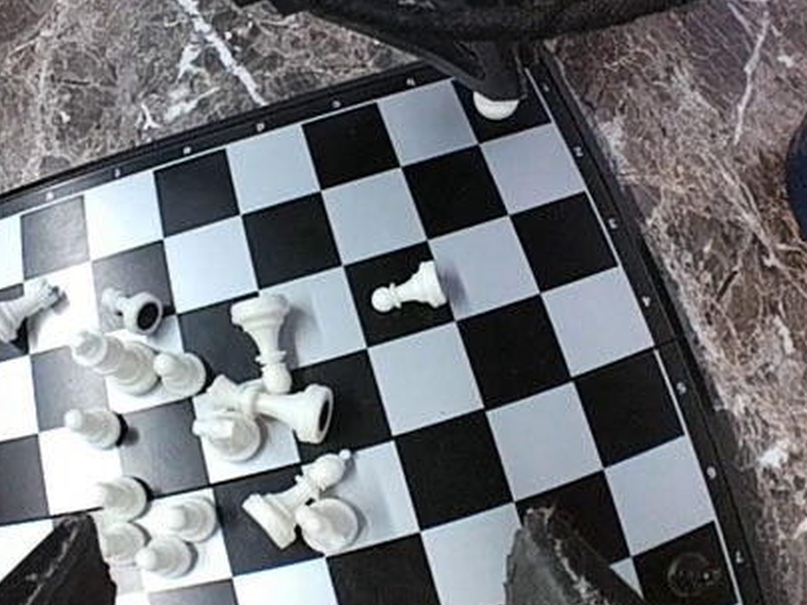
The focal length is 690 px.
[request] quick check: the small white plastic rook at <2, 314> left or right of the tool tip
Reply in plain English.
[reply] To center on the small white plastic rook at <2, 314>, the arm must translate left.
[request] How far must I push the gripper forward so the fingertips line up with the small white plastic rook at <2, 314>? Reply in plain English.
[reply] Projected onto the approach axis, the distance from the fingertips to the small white plastic rook at <2, 314> comes to 5.4 inches.
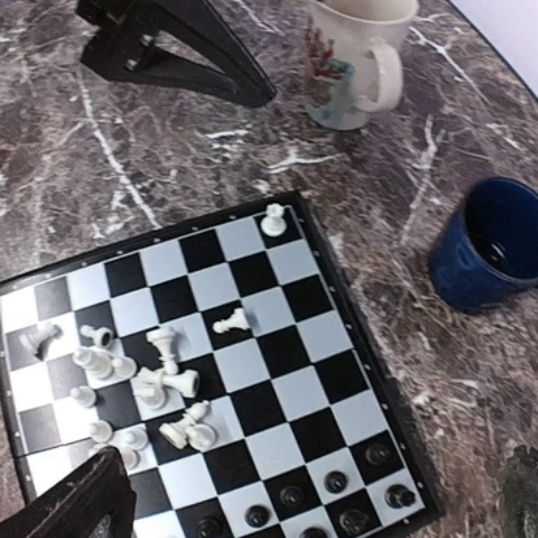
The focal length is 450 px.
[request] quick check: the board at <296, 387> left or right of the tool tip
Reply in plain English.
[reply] To center on the board at <296, 387>, the arm must translate left.
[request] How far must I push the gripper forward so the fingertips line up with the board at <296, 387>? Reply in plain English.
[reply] Projected onto the approach axis, the distance from the fingertips to the board at <296, 387> comes to 6.7 inches.
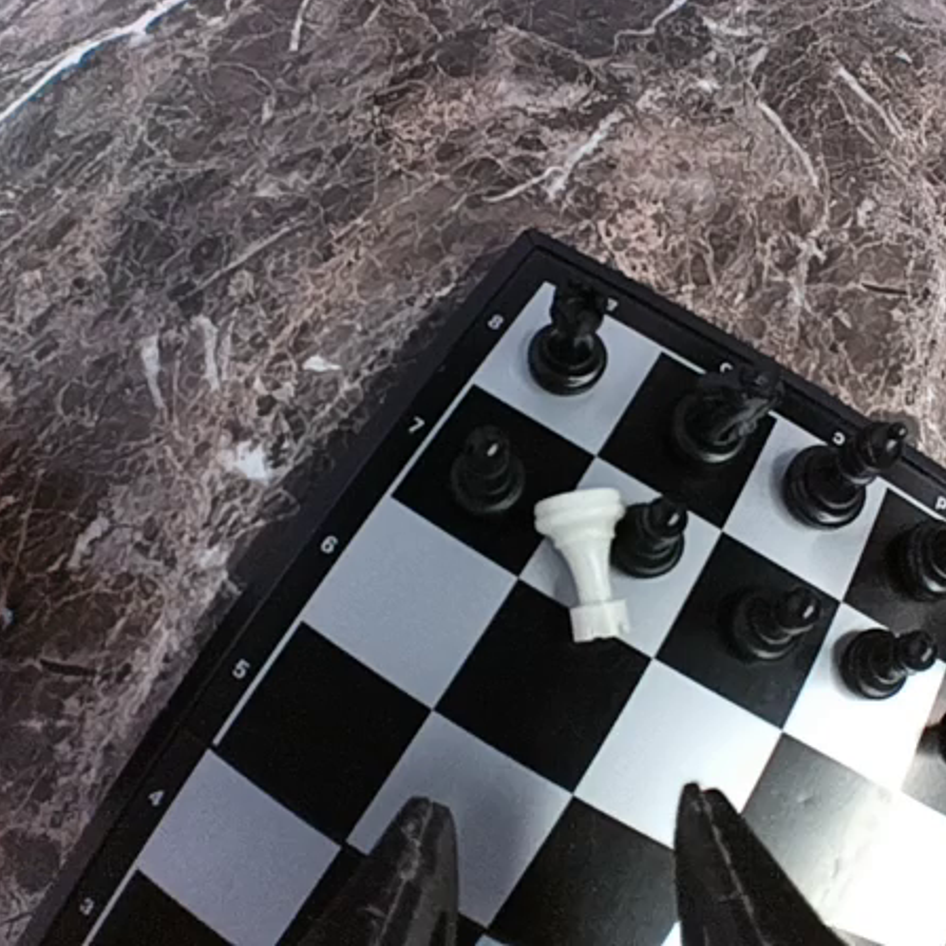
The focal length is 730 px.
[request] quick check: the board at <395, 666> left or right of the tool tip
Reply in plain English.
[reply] To center on the board at <395, 666>, the arm must translate left.
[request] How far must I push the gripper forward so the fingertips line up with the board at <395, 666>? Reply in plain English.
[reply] Projected onto the approach axis, the distance from the fingertips to the board at <395, 666> comes to 1.7 inches.
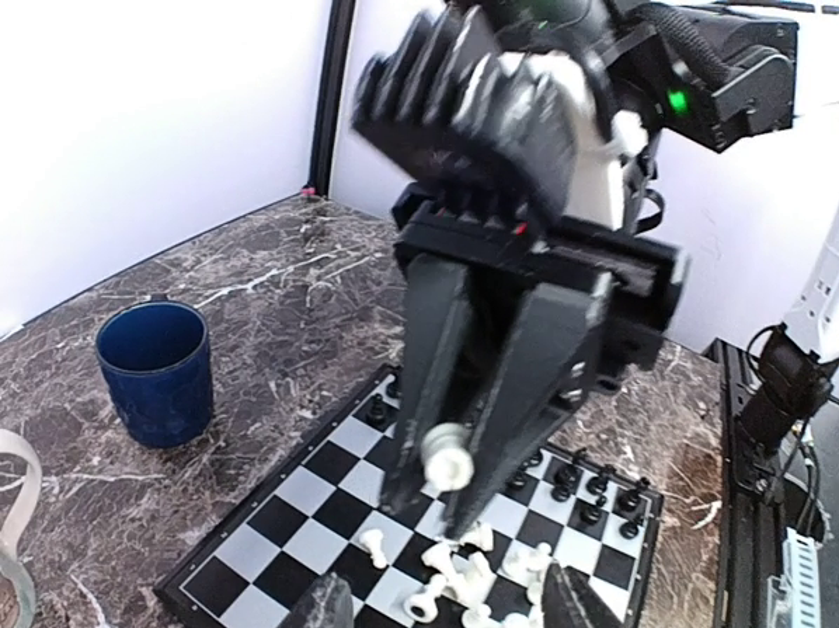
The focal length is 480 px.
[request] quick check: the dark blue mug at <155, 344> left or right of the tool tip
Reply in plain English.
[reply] To center on the dark blue mug at <155, 344>, the arm must translate left.
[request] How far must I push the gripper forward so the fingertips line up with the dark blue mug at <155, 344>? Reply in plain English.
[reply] Projected onto the approach axis, the distance from the fingertips to the dark blue mug at <155, 344> comes to 10.0 inches.
